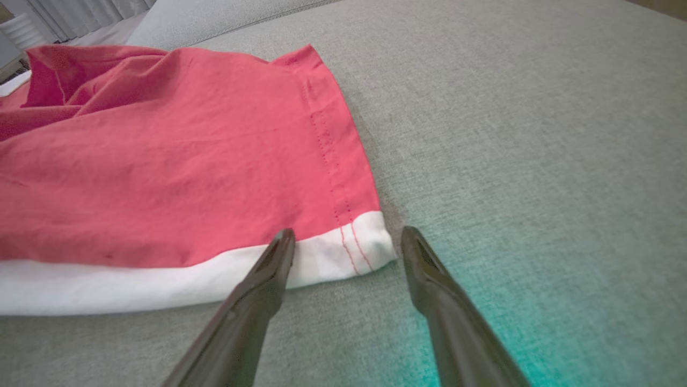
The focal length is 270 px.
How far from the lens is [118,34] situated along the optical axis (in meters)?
2.191

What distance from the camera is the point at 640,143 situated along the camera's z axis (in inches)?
4.08

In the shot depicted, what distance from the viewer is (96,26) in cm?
257.4

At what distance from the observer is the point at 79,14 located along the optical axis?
2.466m

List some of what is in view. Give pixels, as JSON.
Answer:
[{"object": "garment", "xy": [161, 162]}]
